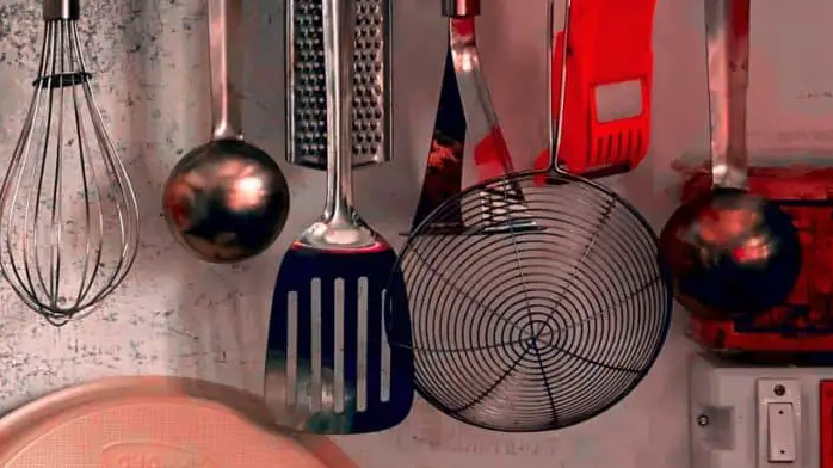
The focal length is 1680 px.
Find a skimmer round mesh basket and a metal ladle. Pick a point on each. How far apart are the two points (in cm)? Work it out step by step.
Skimmer round mesh basket: at (532, 301), depth ≈ 89.6 cm
Metal ladle: at (729, 219), depth ≈ 84.9 cm
Gap in the image plane ≈ 10.5 cm
Depth gap = 89.6 − 84.9 = 4.7 cm
Distance = √(gap in the image plane² + depth gap²) = √(10.5² + 4.7²) = 11.5 cm
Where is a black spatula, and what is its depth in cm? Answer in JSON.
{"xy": [339, 246], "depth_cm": 86.2}
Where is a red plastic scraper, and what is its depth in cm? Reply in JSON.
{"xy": [608, 55], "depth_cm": 86.0}
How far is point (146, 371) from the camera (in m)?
0.905
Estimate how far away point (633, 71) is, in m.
0.864
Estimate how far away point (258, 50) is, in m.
0.903
